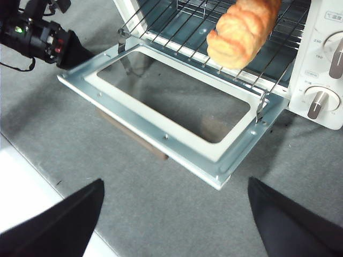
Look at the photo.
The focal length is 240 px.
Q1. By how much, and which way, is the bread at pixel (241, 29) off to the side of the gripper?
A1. Right by 7.4 centimeters.

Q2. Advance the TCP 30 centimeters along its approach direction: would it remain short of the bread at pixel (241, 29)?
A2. Nope.

